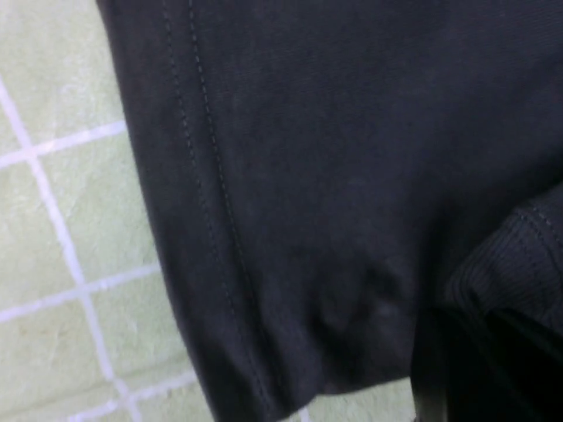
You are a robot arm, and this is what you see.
Prompt: Of the spot at x=441, y=404 and the spot at x=509, y=194, is the latter farther from the camera? Return a boolean.
Response: True

Prompt: How far is the spot at x=75, y=158 from where the picture was taken? (Unit: cm)
Response: 14.2

Prompt: Quick one: depth of the spot at x=370, y=373? (Unit: cm)
Response: 14.1

Prompt: How far away from the viewer does the spot at x=22, y=288 sit? (Unit: cm)
Response: 15.0

